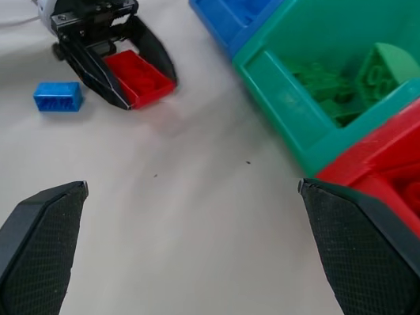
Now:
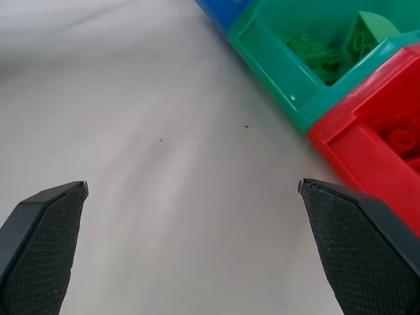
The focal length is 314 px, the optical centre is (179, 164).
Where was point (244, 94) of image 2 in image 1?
[248, 125]
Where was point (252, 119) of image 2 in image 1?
[255, 154]
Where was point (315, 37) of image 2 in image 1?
[327, 66]
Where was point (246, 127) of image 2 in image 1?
[249, 163]
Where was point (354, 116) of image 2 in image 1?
[368, 167]
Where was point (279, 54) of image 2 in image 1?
[287, 87]
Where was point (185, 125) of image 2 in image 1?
[182, 158]
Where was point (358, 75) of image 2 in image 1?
[374, 120]
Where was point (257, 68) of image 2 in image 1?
[262, 100]
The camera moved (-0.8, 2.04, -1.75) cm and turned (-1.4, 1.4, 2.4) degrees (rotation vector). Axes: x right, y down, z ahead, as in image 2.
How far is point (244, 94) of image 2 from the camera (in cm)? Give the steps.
In image 1: (248, 125)
Lens distortion: small
With the camera's turn undone = (248, 125) rotated by (1.4, -1.4, -2.4) degrees = (238, 115)
Disparity in y = 115 - 94 = 21 px
Pixels from centre = 115 - 164 = -49 px
Depth = (focal length * move down - pixels from centre * move ahead) / disparity = (314 * 2.04 - (-49) * (-1.75)) / 21 = (640.56 - 85.75) / 21 = 554.81 / 21 = 26.4 cm
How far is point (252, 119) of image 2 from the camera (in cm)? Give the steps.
In image 1: (255, 154)
Lens distortion: small
With the camera's turn undone = (255, 154) rotated by (1.4, -1.4, -2.4) degrees = (246, 143)
Disparity in y = 143 - 119 = 24 px
Pixels from centre = 143 - 164 = -21 px
Depth = (focal length * move down - pixels from centre * move ahead) / disparity = (314 * 2.04 - (-21) * (-1.75)) / 24 = (640.56 - 36.75) / 24 = 603.81 / 24 = 25.2 cm
